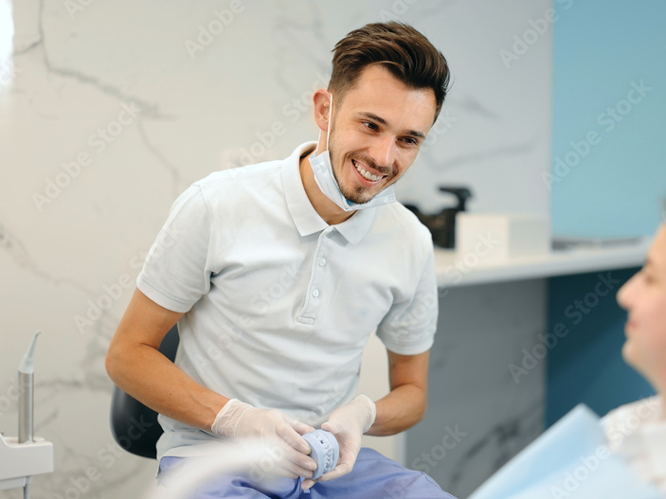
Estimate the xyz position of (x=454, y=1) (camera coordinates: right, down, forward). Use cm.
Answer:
(38, -78, 232)

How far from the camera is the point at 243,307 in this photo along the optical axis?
1235 mm

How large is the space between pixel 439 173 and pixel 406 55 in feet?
3.86

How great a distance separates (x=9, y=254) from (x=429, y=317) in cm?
95

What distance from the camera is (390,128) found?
1203mm

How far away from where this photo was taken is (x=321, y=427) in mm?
1177

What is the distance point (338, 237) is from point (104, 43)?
0.82 metres

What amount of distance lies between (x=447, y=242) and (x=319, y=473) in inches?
46.2

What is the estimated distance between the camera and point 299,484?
3.70 feet

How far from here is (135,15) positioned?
68.2 inches

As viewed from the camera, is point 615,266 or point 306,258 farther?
point 615,266

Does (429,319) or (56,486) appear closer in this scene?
(429,319)

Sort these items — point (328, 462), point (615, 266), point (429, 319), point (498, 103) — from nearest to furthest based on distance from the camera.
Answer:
point (328, 462) → point (429, 319) → point (615, 266) → point (498, 103)

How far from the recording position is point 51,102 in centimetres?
166

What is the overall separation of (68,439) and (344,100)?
43.3 inches

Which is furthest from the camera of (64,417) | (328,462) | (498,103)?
(498,103)

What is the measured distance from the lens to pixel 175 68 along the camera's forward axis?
5.89 ft

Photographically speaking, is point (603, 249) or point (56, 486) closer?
point (56, 486)

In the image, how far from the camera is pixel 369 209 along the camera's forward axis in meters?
1.32

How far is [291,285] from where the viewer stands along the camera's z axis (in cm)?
125

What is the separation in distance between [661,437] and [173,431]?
787 millimetres

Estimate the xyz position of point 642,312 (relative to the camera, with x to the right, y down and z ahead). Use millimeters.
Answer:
(326, 67, 775)

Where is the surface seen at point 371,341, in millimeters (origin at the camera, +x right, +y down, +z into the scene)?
(84, 199, 1602)
